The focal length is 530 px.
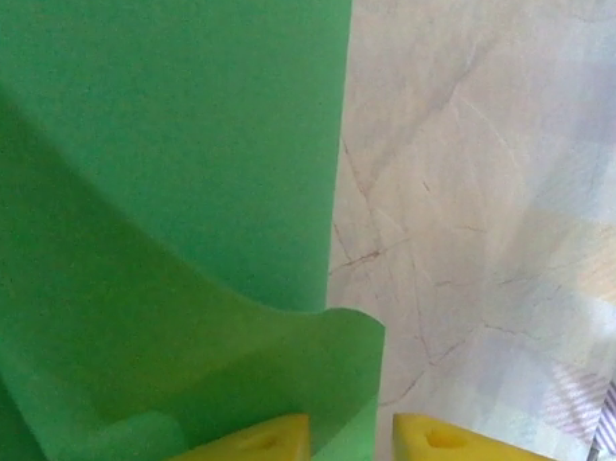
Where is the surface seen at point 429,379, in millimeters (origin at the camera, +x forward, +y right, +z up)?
(163, 38, -47)

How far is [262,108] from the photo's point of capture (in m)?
0.085

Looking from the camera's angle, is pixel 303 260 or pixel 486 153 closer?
pixel 303 260

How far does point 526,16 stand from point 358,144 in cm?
8.3

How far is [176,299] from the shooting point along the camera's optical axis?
78 millimetres

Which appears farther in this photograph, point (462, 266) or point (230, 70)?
point (462, 266)

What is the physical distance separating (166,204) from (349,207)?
1.74 inches

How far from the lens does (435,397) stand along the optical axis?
0.558 ft

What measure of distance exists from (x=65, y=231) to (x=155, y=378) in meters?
0.027

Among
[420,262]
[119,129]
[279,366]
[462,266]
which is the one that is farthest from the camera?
[462,266]

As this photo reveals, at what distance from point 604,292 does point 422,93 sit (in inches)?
12.36

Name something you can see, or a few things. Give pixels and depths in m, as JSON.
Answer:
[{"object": "green paper", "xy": [125, 187], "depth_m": 0.070}]

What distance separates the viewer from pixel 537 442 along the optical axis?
12.27 inches

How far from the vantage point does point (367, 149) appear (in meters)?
0.109

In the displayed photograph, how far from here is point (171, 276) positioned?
0.077 metres

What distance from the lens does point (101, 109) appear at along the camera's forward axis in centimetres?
6.5

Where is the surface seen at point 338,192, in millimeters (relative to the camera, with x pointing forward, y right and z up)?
(105, 6, 7)

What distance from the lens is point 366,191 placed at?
11.2 centimetres
